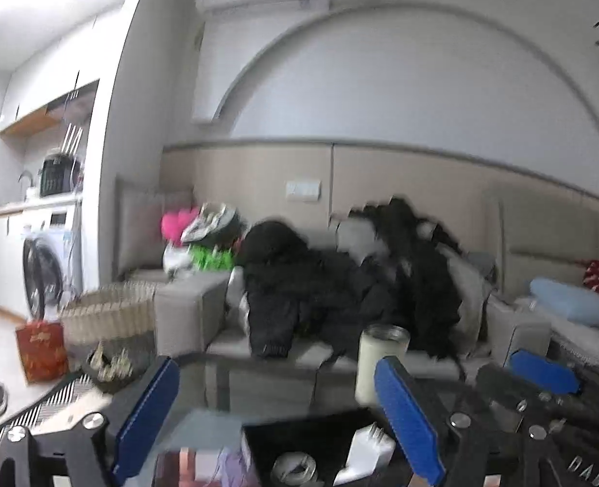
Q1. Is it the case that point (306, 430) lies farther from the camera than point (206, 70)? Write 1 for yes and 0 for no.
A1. 0

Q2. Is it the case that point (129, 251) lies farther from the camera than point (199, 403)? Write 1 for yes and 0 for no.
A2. 1

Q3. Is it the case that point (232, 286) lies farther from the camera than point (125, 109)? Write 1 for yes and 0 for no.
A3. 0

